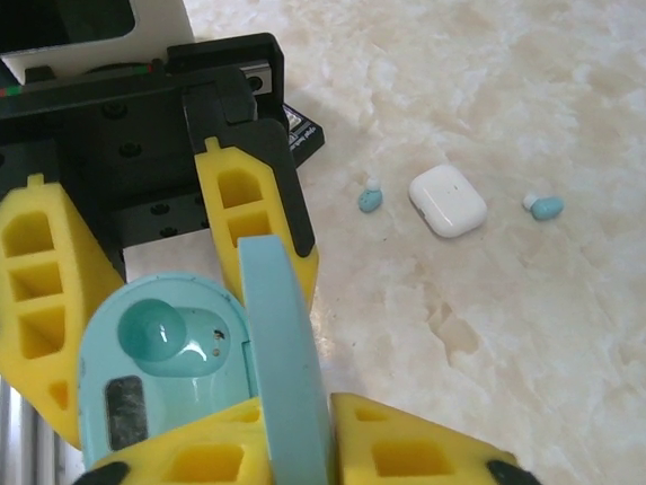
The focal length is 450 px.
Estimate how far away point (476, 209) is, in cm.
33.4
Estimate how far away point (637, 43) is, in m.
0.41
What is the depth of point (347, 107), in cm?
42.3
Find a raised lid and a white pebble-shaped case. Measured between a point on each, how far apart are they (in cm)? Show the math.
Raised lid: at (283, 358), depth ≈ 6.6 cm
White pebble-shaped case: at (448, 199), depth ≈ 33.9 cm
Offset in the image plane ≈ 12.5 cm
Depth offset = 33.9 − 6.6 = 27.3 cm
Distance = √(offset in the image plane² + depth offset²) = √(12.5² + 27.3²) = 30.0 cm
